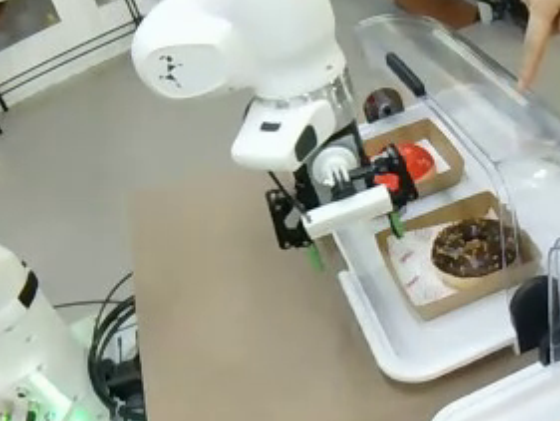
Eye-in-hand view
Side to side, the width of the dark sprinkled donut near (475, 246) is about 8.8 cm.
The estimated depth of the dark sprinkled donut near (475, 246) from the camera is 76.3 cm.
